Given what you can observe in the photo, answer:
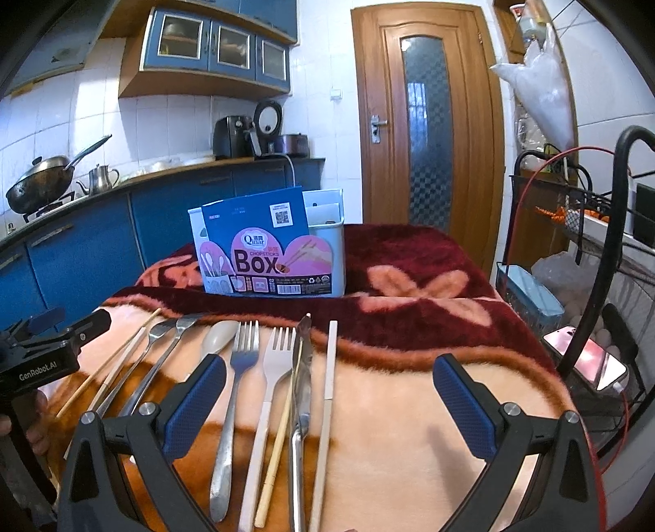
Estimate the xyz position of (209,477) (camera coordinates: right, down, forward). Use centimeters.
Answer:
(-6.6, 10.8, 9.8)

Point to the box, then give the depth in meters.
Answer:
(270, 258), 0.260 meters

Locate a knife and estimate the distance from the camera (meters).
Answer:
(301, 393), 0.160 meters

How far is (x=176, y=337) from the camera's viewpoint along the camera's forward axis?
0.202 metres

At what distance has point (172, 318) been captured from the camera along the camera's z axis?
24.5cm

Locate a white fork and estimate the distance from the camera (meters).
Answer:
(268, 389), 0.160 meters

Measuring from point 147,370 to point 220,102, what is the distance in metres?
1.702

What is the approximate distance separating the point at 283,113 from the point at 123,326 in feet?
5.795

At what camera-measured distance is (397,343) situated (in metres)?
0.200

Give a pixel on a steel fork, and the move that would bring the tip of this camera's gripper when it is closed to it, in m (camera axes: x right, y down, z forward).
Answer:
(235,393), offset (-0.067, 0.042, 0.029)

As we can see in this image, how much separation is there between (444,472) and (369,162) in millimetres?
1541

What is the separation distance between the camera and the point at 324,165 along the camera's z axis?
1.533 meters

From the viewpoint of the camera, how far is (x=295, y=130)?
1.492 metres

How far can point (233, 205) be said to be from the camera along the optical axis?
24.0 cm

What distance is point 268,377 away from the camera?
0.171 m

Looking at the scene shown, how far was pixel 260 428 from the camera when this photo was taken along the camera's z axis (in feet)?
0.423

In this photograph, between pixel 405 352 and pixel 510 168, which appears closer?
pixel 405 352

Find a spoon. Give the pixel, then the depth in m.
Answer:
[219, 336], 0.209 m

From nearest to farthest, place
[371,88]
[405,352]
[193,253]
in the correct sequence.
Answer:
1. [405,352]
2. [193,253]
3. [371,88]

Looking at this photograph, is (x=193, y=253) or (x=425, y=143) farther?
(x=425, y=143)

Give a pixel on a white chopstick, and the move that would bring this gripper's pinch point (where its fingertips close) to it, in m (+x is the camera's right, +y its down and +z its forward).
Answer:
(328, 393), offset (-0.001, 0.036, 0.027)

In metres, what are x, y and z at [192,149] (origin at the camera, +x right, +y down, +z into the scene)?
(-0.792, -0.785, 1.156)

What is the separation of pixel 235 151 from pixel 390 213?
966 millimetres
